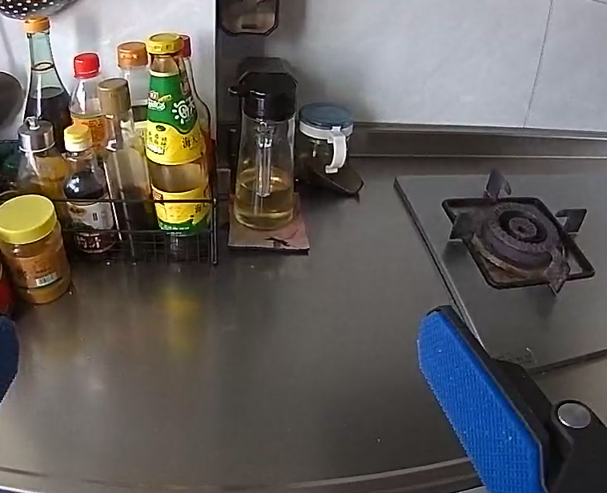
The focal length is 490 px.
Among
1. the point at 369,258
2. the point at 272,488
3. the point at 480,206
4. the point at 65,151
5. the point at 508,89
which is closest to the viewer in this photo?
the point at 272,488

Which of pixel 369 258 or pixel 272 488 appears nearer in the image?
pixel 272 488

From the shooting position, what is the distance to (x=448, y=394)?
10.6 centimetres

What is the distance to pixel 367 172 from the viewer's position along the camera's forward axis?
0.818 meters

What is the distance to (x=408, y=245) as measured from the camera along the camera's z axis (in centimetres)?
67.2

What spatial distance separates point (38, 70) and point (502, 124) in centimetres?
81.0

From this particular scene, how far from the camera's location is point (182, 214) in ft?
1.819

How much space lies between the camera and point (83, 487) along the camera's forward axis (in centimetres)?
35.7

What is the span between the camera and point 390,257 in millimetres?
648

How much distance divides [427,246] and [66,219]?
47.3 centimetres

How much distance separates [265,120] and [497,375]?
0.505 meters

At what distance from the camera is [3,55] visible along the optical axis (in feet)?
1.724

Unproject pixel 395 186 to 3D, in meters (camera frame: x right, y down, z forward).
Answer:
(0.149, -0.093, 0.784)

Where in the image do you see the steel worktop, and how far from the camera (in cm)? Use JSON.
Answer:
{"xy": [221, 364], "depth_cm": 48.8}

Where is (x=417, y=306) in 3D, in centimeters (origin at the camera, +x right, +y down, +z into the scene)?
(13.8, 7.4, 58.0)

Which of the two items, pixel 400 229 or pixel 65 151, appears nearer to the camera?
pixel 65 151

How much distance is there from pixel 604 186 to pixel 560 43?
288 mm

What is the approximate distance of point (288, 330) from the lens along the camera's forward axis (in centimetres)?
53.4
